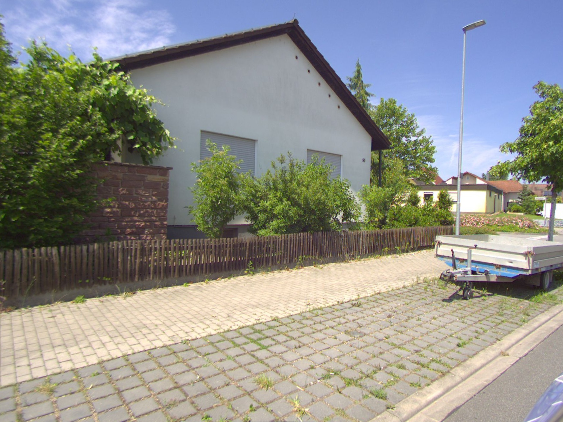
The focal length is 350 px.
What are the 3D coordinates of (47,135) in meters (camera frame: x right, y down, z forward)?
(-3.08, -0.96, 4.63)

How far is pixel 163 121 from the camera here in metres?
7.90

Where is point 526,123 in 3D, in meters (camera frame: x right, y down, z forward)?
(6.40, -2.21, 9.02)

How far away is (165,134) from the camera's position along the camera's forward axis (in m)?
7.95

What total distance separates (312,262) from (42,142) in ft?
18.2

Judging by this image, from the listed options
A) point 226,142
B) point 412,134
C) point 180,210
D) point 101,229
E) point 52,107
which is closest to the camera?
point 52,107

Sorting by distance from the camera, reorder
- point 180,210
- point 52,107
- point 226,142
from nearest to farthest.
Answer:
point 52,107 → point 180,210 → point 226,142

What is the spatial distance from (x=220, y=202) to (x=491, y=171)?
7517 mm

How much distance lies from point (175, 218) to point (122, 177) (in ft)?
7.00

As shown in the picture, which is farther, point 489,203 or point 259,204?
point 489,203

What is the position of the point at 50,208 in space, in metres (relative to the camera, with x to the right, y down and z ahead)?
(-3.49, -0.04, 5.33)

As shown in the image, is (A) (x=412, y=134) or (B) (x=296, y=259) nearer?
(B) (x=296, y=259)

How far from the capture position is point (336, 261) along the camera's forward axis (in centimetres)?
851

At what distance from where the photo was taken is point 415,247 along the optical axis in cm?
1109

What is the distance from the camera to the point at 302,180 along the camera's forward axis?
7998 millimetres

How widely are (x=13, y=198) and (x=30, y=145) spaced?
947mm

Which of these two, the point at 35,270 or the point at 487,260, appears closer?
the point at 35,270

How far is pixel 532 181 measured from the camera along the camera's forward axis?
9.69m

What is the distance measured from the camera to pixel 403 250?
1063 cm

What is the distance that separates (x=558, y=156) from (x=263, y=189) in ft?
22.2

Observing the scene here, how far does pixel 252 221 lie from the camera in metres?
8.55

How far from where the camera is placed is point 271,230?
8.08 metres

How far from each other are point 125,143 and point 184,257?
3372 millimetres
